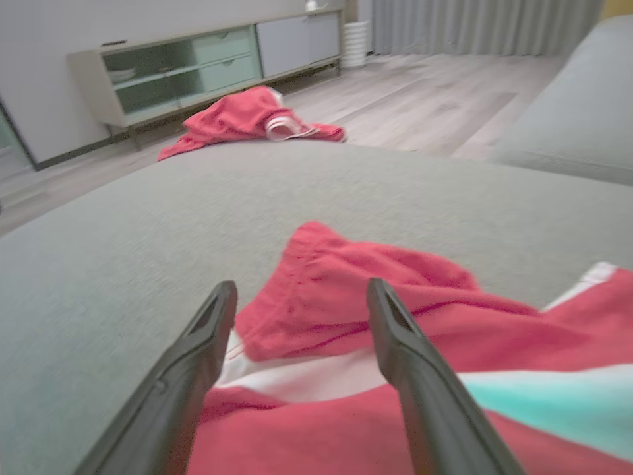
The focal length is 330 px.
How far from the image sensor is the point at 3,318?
253 mm

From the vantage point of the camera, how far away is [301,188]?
342 mm

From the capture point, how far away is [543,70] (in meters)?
2.418

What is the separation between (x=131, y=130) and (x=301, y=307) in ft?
6.672

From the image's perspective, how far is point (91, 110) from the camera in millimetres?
1850

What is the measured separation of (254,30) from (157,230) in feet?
7.557

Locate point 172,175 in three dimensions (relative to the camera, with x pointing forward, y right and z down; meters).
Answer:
(0.434, -0.195, -0.084)

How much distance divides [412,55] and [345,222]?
3954mm

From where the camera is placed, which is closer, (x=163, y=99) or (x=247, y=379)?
(x=247, y=379)

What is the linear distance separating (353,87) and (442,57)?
1.339 metres

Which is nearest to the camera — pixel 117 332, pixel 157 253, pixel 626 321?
pixel 626 321

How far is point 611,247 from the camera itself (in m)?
0.220

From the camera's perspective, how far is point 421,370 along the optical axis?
72mm

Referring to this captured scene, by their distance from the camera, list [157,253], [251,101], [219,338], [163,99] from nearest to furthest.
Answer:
[219,338] < [157,253] < [251,101] < [163,99]

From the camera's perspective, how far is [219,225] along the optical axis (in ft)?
0.985

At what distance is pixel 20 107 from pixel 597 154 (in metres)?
2.327

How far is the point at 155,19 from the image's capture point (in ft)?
6.591

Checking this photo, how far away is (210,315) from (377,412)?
0.214 ft

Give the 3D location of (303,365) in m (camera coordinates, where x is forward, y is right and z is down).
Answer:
(0.142, -0.006, 0.058)

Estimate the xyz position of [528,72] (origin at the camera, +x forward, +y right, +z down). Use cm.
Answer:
(240.9, 148.7, -115.4)

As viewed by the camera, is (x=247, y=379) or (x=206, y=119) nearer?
(x=247, y=379)

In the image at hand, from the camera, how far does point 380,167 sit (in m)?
0.374

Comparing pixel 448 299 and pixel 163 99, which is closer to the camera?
pixel 448 299
